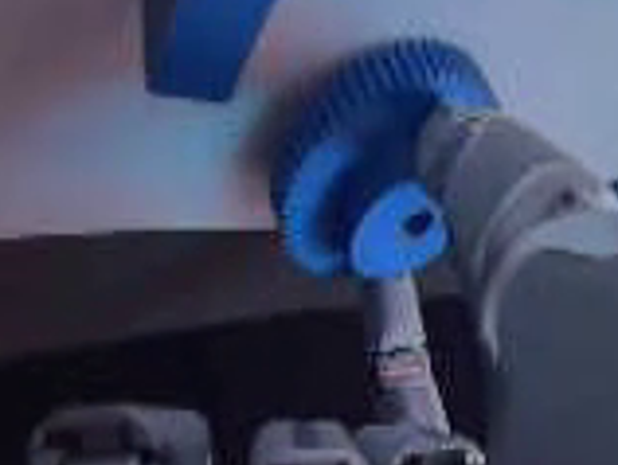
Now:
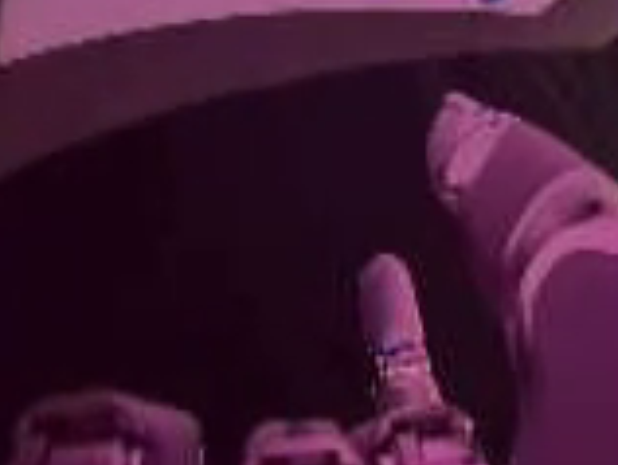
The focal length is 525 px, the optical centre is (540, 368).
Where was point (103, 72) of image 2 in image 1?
[116, 279]
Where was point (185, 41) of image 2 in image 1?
[232, 255]
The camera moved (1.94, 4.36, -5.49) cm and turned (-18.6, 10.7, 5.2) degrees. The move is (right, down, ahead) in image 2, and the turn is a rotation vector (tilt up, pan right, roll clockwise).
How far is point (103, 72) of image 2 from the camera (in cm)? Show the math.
In image 1: (116, 279)
Lens distortion: too large to triangulate
Estimated depth ≈ 13.3 cm
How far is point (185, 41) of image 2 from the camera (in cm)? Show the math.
In image 1: (232, 255)
Lens distortion: too large to triangulate
Estimated depth ≈ 15.6 cm
